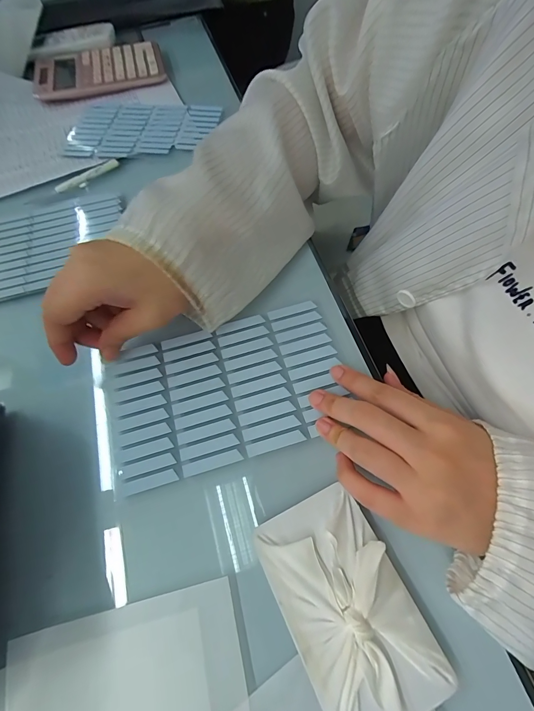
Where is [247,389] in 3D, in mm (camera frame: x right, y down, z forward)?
(-15, 27, 257)

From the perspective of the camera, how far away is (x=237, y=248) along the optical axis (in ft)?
0.81

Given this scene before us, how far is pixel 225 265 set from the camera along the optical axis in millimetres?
241

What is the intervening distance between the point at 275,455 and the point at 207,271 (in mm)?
139

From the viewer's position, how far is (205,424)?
0.810 feet

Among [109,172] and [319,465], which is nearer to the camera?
[319,465]

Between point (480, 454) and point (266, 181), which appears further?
point (266, 181)

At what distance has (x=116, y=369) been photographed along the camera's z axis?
0.27 meters

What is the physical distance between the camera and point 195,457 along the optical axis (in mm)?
237

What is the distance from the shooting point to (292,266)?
0.31 metres

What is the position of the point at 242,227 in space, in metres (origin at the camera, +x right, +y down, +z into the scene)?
(-0.018, -0.095, 0.245)

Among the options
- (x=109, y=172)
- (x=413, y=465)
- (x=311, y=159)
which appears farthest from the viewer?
(x=109, y=172)

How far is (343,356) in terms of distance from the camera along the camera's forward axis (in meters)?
0.26

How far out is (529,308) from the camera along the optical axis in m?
0.21

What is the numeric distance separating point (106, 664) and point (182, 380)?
0.18 m

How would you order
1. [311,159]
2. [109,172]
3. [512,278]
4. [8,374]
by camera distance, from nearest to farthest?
[512,278] → [311,159] → [109,172] → [8,374]

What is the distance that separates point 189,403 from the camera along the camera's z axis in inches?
10.05

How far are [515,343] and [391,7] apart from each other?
22.9 centimetres

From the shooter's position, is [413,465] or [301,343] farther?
[301,343]

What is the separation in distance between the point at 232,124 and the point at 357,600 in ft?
1.17

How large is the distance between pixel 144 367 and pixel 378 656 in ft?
0.79

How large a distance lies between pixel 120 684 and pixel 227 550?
8.7 centimetres

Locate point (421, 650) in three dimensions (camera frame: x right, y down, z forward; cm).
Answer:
(8.3, 15.9, 17.8)
